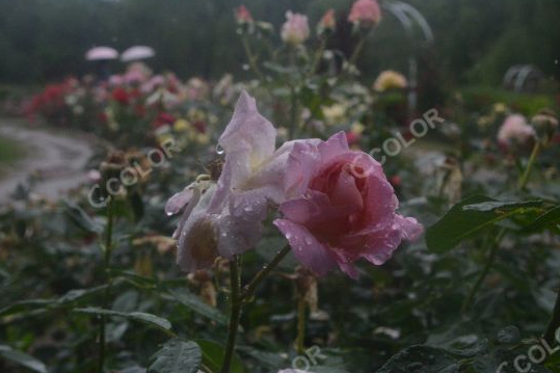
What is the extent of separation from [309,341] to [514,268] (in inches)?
8.9

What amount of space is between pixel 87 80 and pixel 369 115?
1.66 metres

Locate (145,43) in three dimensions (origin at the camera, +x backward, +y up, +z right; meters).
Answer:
(-1.85, 0.47, -0.44)

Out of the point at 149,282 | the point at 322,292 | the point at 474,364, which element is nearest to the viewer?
the point at 474,364

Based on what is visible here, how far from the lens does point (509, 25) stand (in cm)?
411

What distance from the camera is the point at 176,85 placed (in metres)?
1.84

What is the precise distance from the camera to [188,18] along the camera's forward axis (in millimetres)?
1700

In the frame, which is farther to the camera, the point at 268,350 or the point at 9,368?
the point at 9,368

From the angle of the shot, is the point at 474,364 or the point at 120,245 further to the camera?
the point at 120,245

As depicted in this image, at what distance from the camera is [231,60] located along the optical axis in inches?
61.5

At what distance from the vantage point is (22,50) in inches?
113

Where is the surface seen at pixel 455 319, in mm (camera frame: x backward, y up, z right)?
(-482, -112, 149)

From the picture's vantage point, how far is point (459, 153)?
3.18 ft

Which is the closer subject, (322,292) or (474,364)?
(474,364)

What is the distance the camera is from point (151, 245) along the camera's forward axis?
0.69 metres

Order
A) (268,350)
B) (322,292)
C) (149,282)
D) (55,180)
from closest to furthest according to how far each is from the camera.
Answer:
(149,282) < (268,350) < (322,292) < (55,180)

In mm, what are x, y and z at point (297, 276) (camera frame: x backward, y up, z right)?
(-438, -69, 14)

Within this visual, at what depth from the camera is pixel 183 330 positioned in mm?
507

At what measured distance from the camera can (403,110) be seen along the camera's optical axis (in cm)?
215

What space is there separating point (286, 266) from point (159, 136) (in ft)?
3.01

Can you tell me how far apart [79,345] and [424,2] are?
2.09 m

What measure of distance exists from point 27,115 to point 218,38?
2.66 m

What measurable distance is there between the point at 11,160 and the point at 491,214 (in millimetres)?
3375
